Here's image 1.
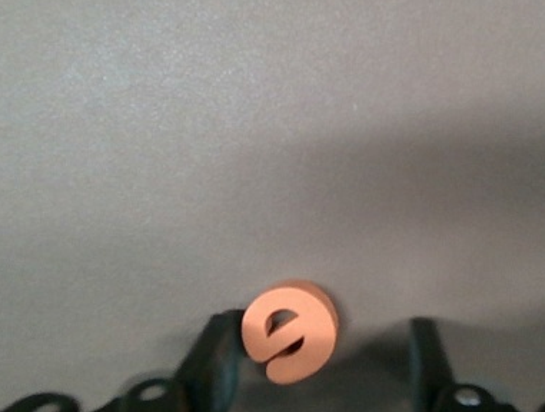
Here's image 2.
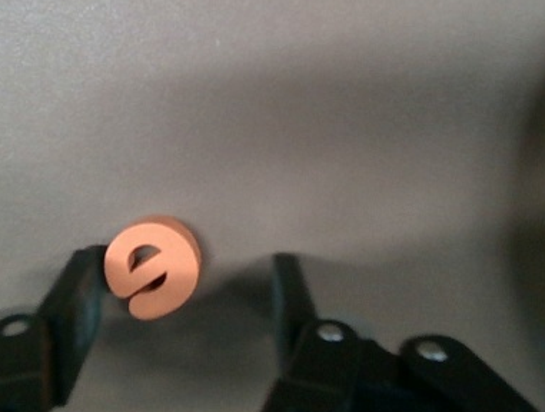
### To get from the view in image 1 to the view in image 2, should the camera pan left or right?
right

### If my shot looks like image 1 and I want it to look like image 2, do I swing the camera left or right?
right

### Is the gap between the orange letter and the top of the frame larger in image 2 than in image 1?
no

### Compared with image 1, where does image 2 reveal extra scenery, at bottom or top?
bottom

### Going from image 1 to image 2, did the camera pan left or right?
right

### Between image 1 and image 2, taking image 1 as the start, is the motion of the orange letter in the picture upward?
yes

